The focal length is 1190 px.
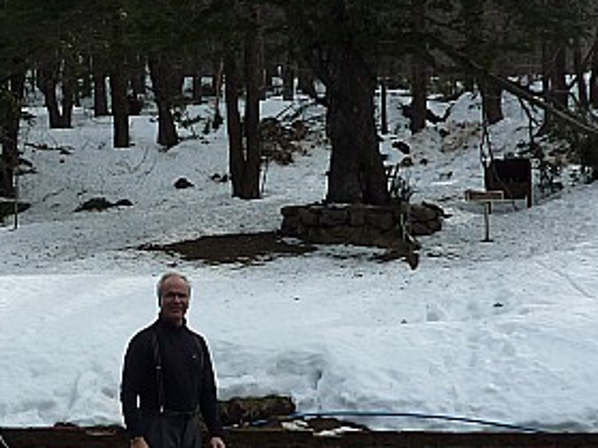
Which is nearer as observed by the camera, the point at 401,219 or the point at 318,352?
the point at 318,352

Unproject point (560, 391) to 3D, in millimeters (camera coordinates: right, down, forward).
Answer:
(2217, 1433, 10361)

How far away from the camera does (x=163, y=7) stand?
16436mm

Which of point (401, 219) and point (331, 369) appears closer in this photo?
point (331, 369)

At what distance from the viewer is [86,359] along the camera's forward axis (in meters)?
10.9

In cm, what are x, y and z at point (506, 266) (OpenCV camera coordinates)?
(253, 54, 1493)

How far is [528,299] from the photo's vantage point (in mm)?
12966

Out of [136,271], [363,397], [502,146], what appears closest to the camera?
[363,397]

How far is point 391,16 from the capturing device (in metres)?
17.5

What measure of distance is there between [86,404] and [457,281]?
561cm

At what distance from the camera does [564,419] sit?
9.97 m

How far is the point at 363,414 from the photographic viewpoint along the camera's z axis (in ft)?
33.2

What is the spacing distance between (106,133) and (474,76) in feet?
67.7

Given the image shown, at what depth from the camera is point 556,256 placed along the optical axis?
599 inches

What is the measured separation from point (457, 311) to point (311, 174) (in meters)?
18.2

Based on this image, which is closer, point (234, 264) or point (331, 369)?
point (331, 369)

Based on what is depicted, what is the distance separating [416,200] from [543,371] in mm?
11821

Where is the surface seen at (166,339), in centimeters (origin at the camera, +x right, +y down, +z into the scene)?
(-67, 59, 597)

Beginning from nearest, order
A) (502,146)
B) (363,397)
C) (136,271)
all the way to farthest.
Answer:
(363,397) → (136,271) → (502,146)

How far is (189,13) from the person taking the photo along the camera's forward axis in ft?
55.2

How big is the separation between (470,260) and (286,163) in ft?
52.9

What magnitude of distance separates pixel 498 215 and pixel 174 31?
6409 mm

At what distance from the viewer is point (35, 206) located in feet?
92.5
